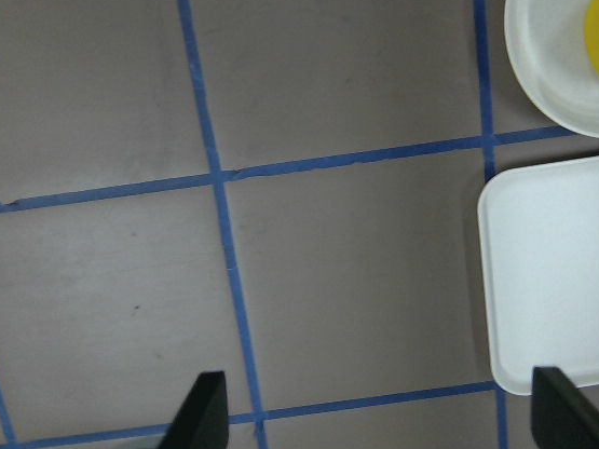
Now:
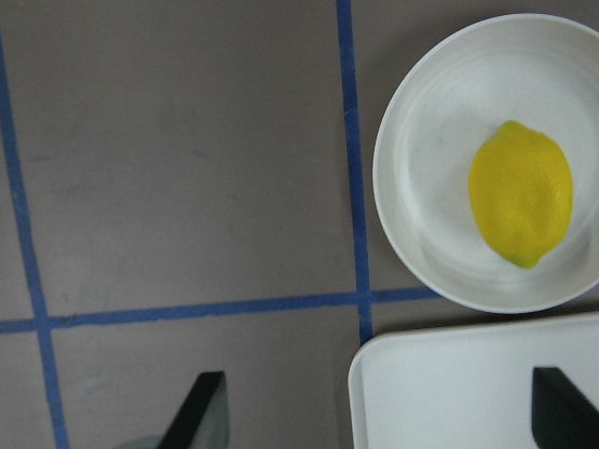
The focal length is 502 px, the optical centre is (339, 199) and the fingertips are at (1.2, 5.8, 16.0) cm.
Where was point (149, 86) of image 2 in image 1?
out of view
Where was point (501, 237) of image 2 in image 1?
out of view
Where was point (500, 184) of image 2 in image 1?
out of view
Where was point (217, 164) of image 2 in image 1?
[362, 27]
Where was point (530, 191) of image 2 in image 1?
out of view
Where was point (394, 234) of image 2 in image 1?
[521, 75]
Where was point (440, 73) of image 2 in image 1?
out of view
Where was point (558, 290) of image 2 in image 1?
out of view
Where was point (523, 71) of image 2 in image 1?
out of view
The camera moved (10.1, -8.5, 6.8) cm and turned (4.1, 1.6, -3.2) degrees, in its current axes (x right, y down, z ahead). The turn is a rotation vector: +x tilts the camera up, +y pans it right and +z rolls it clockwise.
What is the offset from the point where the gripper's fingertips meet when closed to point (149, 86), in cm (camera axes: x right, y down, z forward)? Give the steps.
Same point in image 1: out of view, so can't triangulate
Depth ≈ 34.4 cm
Right of the camera = (x - centre x) * depth / focal length = (149 - 339) * 34.4 / 502 = -13.0 cm
Down from the camera = (y - centre y) * depth / focal length = (86 - 199) * 34.4 / 502 = -7.7 cm
From the fingertips = (right, down, depth) - fingertips = (-13.0, -7.7, 34.4) - (1.2, 5.8, 16.0) = (-14.2, -13.5, 18.4) cm
Would the fingertips close on that exact spot? no
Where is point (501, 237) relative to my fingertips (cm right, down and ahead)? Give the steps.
Same point in image 1: out of view, so can't triangulate
Depth ≈ 31.3 cm
Right of the camera = (x - centre x) * depth / focal length = (501 - 339) * 31.3 / 502 = 10.1 cm
Down from the camera = (y - centre y) * depth / focal length = (237 - 199) * 31.3 / 502 = 2.4 cm
From the fingertips = (right, down, depth) - fingertips = (10.1, 2.4, 31.3) - (1.2, 5.8, 16.0) = (8.9, -3.4, 15.3) cm
Would the fingertips close on that exact spot? no
